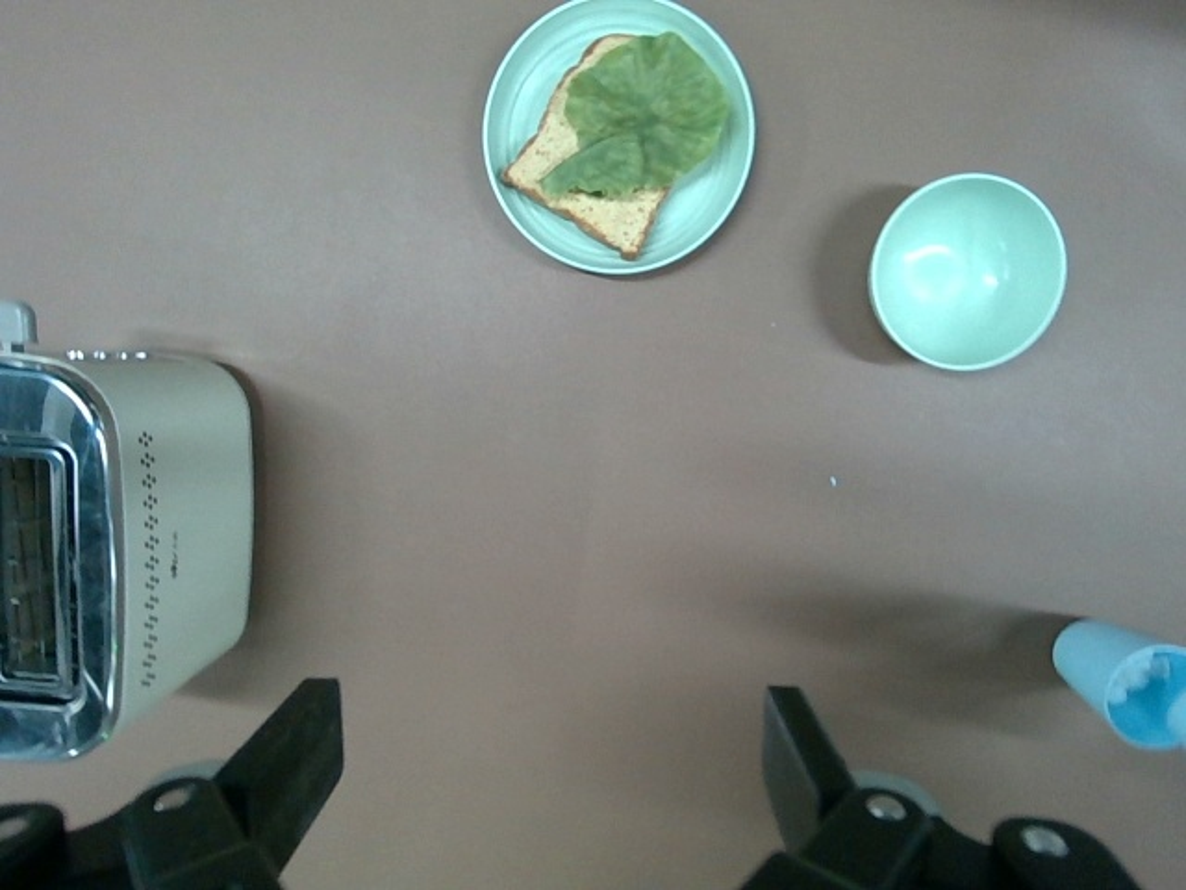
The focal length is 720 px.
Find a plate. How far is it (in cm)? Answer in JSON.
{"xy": [549, 47], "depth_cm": 53.0}
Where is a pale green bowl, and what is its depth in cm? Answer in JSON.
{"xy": [970, 258], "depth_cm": 53.7}
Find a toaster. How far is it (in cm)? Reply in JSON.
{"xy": [125, 445], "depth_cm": 42.9}
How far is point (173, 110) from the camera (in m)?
0.559
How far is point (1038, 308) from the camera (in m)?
0.510
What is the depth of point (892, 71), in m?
0.535
